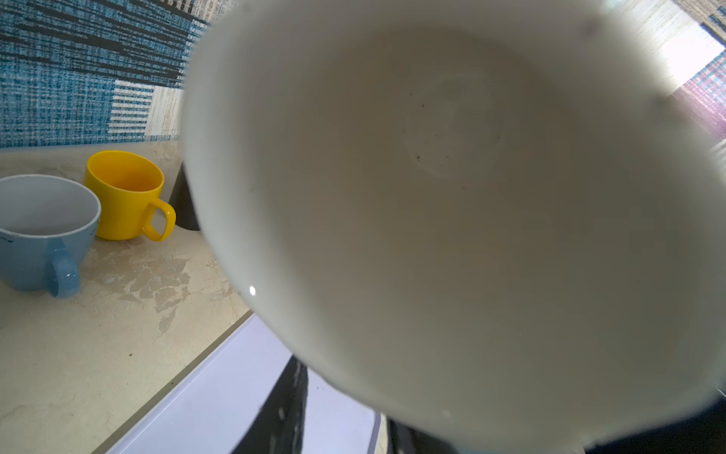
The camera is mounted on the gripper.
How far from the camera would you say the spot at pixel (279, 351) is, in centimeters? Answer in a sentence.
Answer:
The camera sees the spot at pixel (279, 351) at a depth of 39.8 cm.
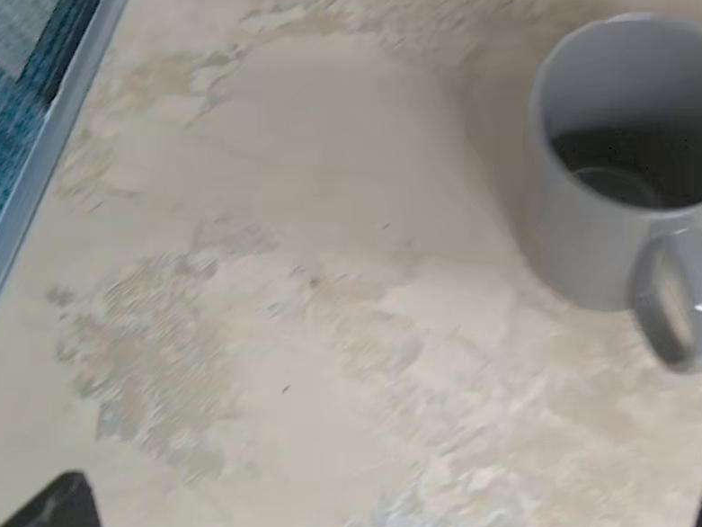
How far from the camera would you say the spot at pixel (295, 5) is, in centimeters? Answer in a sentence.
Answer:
The camera sees the spot at pixel (295, 5) at a depth of 38.8 cm.
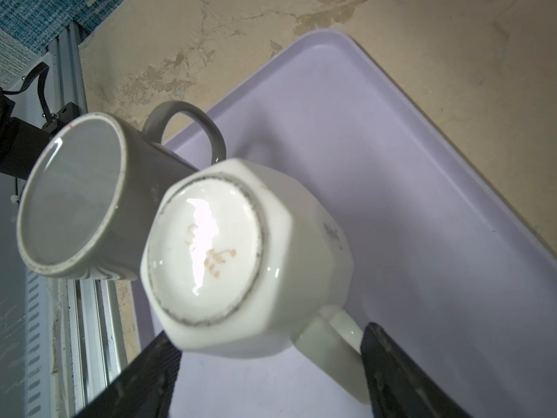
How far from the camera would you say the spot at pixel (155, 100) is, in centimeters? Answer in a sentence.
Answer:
The camera sees the spot at pixel (155, 100) at a depth of 29.3 cm.
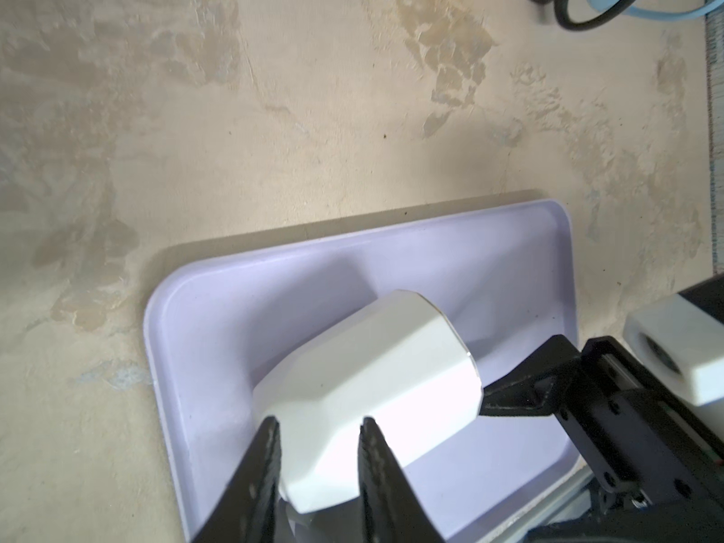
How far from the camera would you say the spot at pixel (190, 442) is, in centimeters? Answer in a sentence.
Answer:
The camera sees the spot at pixel (190, 442) at a depth of 17.2 cm.
